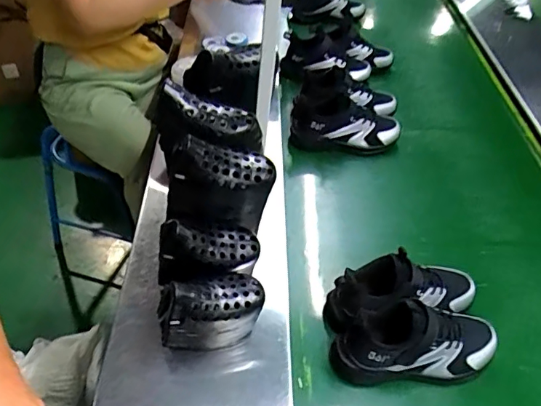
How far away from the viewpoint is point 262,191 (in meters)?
0.682

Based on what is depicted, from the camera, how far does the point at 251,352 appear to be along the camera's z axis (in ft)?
2.189

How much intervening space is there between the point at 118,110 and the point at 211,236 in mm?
673

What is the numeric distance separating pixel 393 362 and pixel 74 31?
90.5 centimetres

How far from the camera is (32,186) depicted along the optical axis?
2.008 meters

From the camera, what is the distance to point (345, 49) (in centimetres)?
117.2

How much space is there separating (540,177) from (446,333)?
20.90 inches

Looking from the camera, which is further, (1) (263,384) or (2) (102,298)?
(2) (102,298)

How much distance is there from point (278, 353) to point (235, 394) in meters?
0.078

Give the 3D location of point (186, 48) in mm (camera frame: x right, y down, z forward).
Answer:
(-232, -426, 1353)

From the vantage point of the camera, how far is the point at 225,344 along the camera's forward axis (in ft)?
2.102

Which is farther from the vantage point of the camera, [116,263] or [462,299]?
[116,263]

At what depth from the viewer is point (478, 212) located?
0.894 meters

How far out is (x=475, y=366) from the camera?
0.653 meters

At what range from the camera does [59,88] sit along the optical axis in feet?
3.827

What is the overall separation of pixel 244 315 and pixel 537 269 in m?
0.528

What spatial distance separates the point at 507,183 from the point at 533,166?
0.091 meters

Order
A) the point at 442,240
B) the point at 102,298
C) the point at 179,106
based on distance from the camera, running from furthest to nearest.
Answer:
the point at 102,298, the point at 442,240, the point at 179,106

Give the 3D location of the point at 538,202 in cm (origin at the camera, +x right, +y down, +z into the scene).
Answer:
(51.3, -0.1, 93.9)

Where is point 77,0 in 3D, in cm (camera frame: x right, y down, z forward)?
(-40.1, -42.0, 101.9)

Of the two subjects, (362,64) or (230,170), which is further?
(362,64)

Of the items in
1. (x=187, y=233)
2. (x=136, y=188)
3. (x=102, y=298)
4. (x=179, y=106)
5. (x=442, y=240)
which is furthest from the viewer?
(x=102, y=298)

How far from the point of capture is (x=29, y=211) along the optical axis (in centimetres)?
193.6
